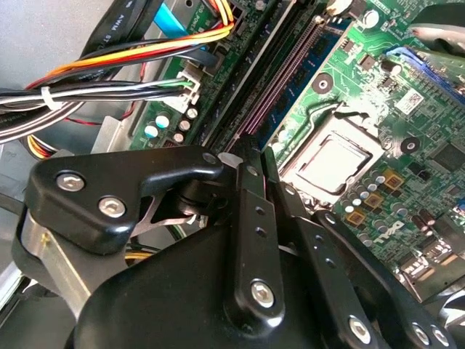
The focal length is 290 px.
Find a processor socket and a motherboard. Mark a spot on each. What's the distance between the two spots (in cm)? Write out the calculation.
Processor socket: at (336, 154), depth ≈ 18.4 cm
Motherboard: at (357, 108), depth ≈ 17.2 cm
Difference across the image ≈ 2.8 cm
Depth difference = 18.4 − 17.2 = 1.2 cm
Total distance = √(difference across the image² + depth difference²) = √(2.8² + 1.2²) = 3.0 cm
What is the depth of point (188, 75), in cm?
14.1
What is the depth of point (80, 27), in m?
0.165
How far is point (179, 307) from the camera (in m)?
0.062
